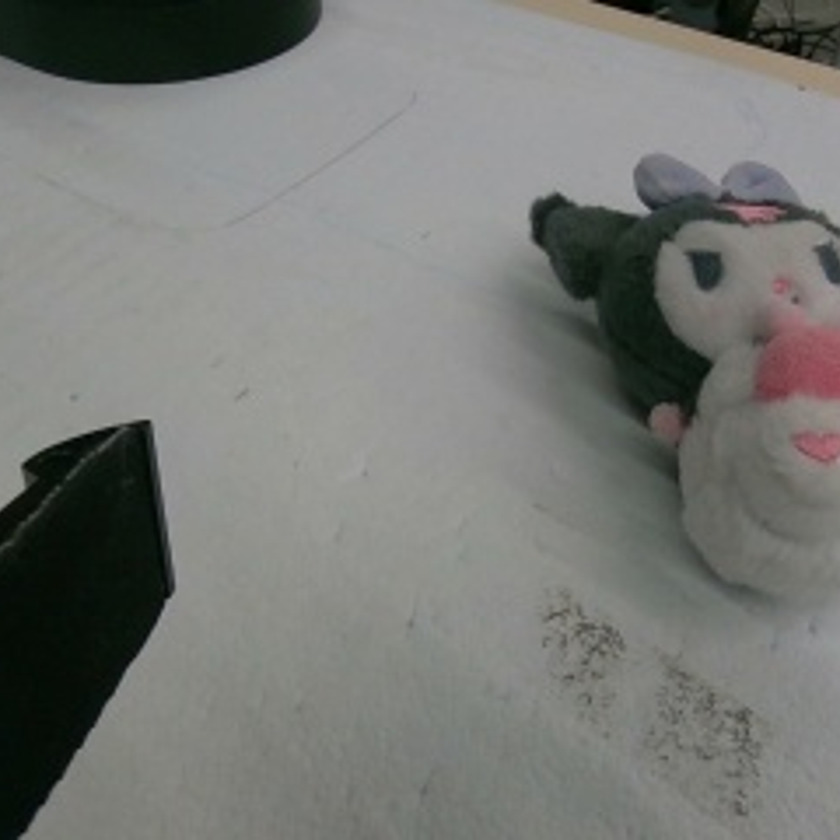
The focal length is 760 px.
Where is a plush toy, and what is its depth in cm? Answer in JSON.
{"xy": [698, 271], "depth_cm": 16.8}
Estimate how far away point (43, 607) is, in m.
0.068
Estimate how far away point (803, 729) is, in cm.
14.9
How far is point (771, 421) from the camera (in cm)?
13.7
